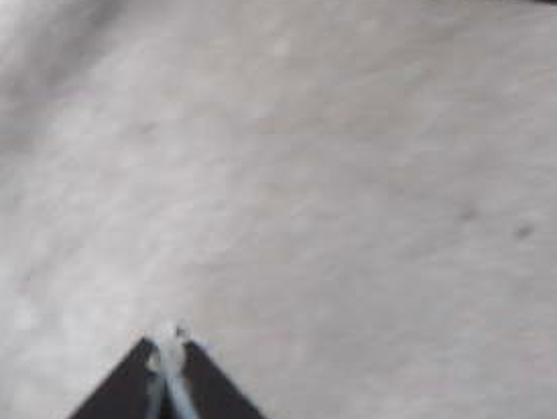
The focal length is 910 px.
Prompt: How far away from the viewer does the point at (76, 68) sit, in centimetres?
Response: 56.5 centimeters.

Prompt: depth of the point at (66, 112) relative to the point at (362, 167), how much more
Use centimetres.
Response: 11.5 centimeters.

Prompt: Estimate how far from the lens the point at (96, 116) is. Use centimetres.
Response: 53.3 centimeters.

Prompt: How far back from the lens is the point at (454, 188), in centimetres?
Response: 40.8 centimeters.

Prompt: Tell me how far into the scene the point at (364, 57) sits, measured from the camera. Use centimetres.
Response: 46.4 centimeters.

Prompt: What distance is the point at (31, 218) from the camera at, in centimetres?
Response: 51.8 centimeters.

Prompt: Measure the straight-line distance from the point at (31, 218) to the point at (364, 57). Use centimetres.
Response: 20.9 centimeters.

